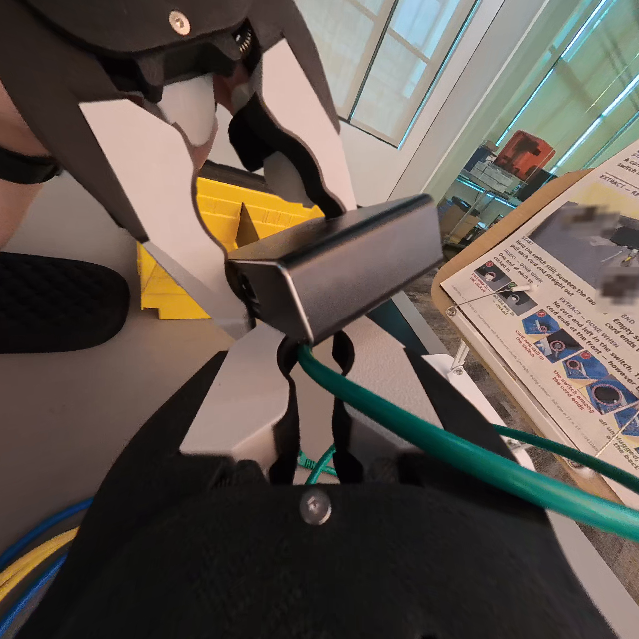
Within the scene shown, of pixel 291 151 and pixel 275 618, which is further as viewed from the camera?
pixel 291 151

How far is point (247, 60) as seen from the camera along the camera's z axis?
110mm

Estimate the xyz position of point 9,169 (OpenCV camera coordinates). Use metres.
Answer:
(-0.176, -0.085, 0.152)

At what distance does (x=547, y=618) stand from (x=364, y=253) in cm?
7.7

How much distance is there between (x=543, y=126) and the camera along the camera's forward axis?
3.542m

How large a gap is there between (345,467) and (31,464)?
26.5 cm

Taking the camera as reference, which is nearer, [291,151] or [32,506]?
[291,151]

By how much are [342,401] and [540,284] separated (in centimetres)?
35.6

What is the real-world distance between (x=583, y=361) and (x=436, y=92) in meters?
3.481

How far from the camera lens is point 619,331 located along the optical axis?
10.39 inches

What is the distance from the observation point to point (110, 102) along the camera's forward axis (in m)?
0.082

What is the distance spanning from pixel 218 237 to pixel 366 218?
0.458 meters

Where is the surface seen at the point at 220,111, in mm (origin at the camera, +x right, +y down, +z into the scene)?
(-811, -1694, 2189)

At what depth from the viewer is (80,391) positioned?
9.83 inches

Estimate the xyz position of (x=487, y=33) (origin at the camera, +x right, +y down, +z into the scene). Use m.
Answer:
(1.520, -2.598, 2.432)

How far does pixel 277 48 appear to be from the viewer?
0.105 m

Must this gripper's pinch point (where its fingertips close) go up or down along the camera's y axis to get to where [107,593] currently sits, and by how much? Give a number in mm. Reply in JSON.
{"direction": "down", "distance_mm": 53}

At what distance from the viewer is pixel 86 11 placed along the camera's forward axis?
0.074 m

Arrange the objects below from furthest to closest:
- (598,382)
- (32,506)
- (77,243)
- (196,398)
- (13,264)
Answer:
(77,243) → (13,264) → (598,382) → (32,506) → (196,398)

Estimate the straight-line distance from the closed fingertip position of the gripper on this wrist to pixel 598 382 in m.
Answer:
0.306

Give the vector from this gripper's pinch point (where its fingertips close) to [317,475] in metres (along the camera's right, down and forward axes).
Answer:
(-0.001, 0.163, 0.105)

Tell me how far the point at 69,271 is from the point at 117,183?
12.41 inches

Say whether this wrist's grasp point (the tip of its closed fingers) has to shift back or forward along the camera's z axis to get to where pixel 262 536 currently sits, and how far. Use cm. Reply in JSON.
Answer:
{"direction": "back", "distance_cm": 10.8}

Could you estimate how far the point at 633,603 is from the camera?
13.06 inches

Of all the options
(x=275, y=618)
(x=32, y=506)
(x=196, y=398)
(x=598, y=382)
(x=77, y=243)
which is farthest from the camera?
(x=77, y=243)

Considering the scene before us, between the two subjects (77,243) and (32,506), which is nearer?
(32,506)

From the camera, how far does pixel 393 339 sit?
0.333 feet
